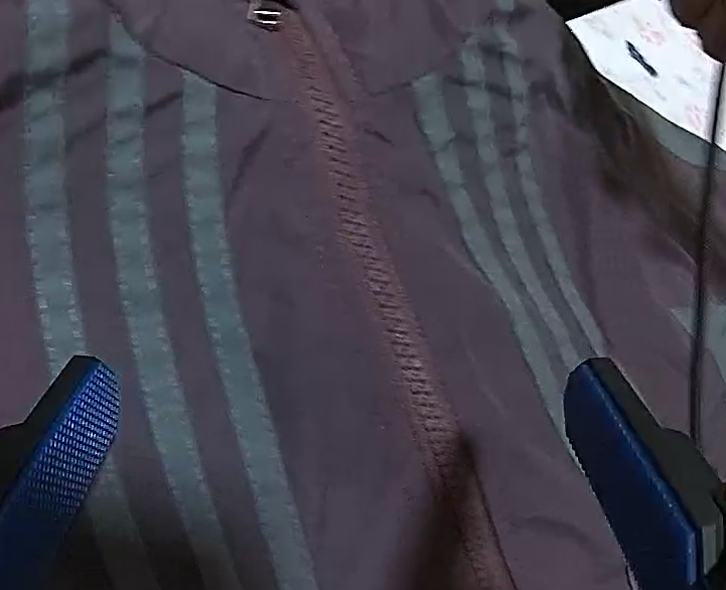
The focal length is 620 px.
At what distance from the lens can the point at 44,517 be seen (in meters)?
0.080

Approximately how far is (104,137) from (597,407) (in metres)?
0.112

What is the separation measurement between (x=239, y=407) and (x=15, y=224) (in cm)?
6.1

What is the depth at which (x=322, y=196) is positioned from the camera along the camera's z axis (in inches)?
6.11

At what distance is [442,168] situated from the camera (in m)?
0.179

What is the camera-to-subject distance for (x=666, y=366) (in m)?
0.219

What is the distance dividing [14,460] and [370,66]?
13.5cm

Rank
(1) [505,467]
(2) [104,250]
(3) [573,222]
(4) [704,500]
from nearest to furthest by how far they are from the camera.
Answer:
(4) [704,500], (2) [104,250], (1) [505,467], (3) [573,222]

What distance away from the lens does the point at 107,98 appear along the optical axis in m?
0.124

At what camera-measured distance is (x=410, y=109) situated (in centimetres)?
17.1

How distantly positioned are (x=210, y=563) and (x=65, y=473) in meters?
0.044

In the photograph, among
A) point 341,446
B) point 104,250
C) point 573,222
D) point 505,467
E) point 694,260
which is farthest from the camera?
point 694,260

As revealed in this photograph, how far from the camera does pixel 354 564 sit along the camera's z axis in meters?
0.136

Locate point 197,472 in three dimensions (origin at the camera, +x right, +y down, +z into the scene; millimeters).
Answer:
(-34, 38, 123)

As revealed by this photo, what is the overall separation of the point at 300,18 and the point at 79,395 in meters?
0.119

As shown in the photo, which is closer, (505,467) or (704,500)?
(704,500)

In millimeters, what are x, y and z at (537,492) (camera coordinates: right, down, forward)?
(50, 59, 170)

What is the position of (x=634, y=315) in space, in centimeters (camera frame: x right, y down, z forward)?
(10.4, 1.0, 22.2)

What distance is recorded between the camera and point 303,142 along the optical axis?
6.05 inches

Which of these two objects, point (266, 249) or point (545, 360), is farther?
point (545, 360)

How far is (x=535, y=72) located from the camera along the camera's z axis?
0.627 ft

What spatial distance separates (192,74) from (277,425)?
84 mm

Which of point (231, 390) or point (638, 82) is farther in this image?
point (638, 82)
